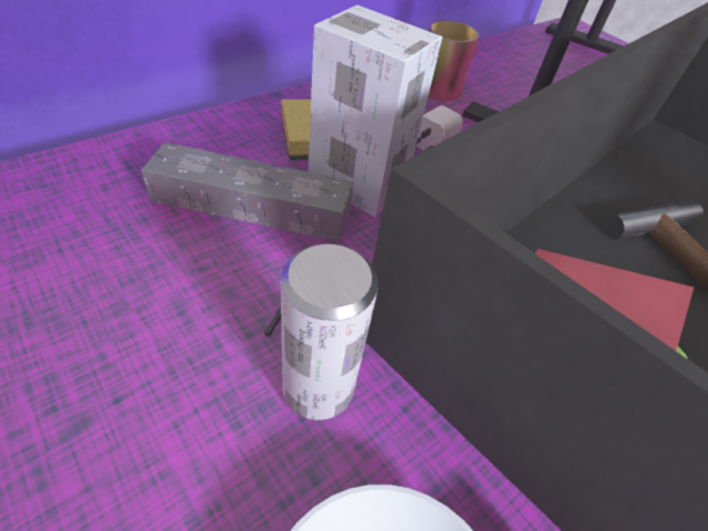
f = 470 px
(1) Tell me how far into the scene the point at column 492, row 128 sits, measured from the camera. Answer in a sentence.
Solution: The estimated depth of the point at column 492, row 128 from the camera is 299 millimeters.
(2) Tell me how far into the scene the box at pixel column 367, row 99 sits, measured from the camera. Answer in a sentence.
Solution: The estimated depth of the box at pixel column 367, row 99 from the camera is 400 millimeters.
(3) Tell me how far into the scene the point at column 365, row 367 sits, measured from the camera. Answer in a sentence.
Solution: The estimated depth of the point at column 365, row 367 from the camera is 367 millimeters.
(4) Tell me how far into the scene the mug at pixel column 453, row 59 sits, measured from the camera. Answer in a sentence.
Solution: The estimated depth of the mug at pixel column 453, row 59 from the camera is 612 millimeters.
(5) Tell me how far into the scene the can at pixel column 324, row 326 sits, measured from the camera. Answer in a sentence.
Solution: The estimated depth of the can at pixel column 324, row 326 from the camera is 242 millimeters.
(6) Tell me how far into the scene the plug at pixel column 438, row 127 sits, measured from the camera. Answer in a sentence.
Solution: The estimated depth of the plug at pixel column 438, row 127 from the camera is 539 millimeters.
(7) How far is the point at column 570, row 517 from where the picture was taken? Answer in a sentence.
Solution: In camera coordinates, the point at column 570, row 517 has a depth of 290 millimeters.
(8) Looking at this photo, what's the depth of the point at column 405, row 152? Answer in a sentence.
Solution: In camera coordinates, the point at column 405, row 152 has a depth of 462 millimeters.
